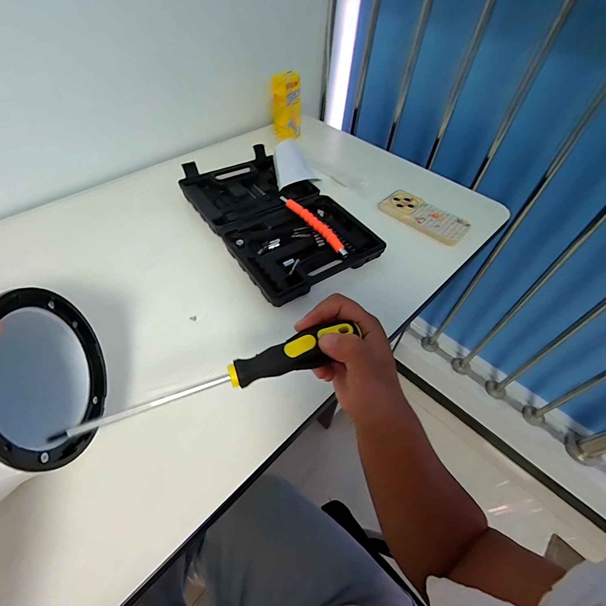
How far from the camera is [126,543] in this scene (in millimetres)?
303

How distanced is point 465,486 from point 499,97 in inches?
46.08

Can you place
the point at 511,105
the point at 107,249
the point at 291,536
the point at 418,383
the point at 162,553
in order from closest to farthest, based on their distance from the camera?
the point at 162,553, the point at 291,536, the point at 107,249, the point at 511,105, the point at 418,383

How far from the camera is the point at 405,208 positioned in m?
0.588

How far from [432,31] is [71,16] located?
82.4cm

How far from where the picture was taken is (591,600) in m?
0.197

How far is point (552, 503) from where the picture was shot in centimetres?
101.6

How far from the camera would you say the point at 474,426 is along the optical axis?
44.20 inches

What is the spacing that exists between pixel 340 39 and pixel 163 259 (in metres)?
0.826

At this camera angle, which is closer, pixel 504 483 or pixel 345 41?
pixel 345 41

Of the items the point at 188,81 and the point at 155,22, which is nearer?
the point at 155,22

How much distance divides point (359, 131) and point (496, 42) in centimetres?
43.1

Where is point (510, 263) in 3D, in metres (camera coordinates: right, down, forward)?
(0.531, -0.100, 0.814)

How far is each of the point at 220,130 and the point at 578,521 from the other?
162.1 cm

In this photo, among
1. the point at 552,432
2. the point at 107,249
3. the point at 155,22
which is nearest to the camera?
the point at 107,249

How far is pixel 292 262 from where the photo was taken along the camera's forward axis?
1.571 ft

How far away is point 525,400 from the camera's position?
3.507 ft

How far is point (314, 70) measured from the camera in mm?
854

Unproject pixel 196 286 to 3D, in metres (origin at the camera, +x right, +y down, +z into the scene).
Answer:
(-0.161, -0.024, 0.483)

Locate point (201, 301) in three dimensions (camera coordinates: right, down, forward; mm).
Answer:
(-149, -2, 469)

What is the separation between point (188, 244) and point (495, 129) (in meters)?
0.662

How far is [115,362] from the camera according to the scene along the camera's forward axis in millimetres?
392

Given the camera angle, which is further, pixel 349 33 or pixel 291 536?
pixel 349 33
